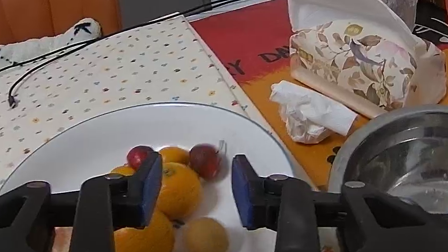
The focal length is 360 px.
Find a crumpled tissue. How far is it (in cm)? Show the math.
Pixel: (309, 114)
Endpoints: (294, 141), (318, 92)
Size in the image = √((318 − 294)² + (141 − 92)²) = 55 px
Real size ≈ 4.2 cm
Distance from the camera = focal length × real size ÷ size in the image = 360 × 4.2 ÷ 55 = 27.5 cm
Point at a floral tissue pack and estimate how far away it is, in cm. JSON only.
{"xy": [356, 52], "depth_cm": 27.5}
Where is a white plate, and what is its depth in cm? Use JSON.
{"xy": [90, 133], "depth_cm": 28.3}
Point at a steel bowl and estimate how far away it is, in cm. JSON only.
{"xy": [446, 175], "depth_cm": 18.3}
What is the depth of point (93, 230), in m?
0.067
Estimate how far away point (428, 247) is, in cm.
5.3
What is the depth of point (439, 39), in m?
0.382
